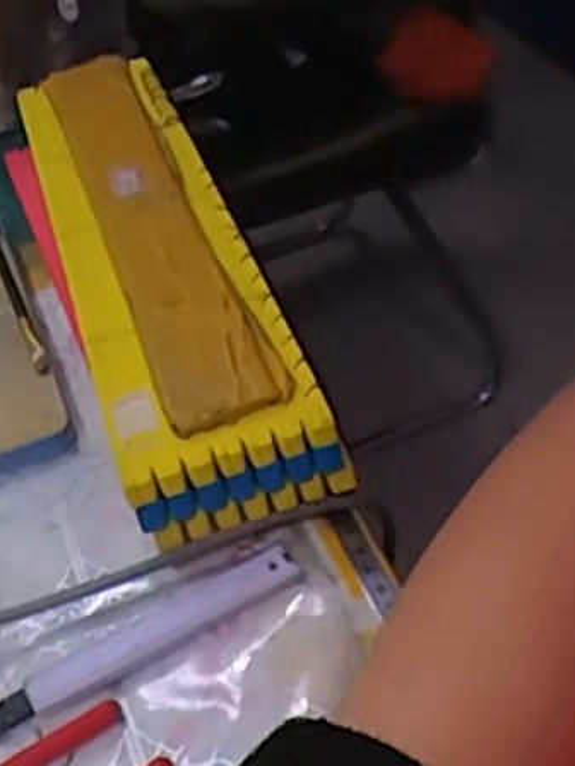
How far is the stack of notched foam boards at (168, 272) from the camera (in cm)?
51.1
